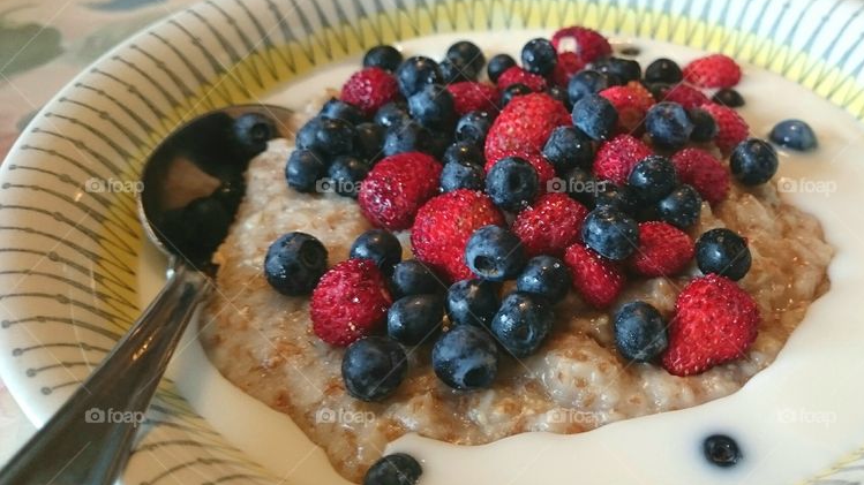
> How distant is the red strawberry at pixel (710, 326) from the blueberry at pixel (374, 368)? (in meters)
approx. 0.054 meters
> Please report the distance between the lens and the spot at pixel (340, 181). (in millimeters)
approx. 219 millimeters
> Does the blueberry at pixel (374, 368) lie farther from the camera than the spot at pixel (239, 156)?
nope
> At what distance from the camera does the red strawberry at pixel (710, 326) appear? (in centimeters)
approx. 18.9 centimeters
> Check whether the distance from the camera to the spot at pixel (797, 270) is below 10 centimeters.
nope
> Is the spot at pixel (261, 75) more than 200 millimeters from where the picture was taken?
yep
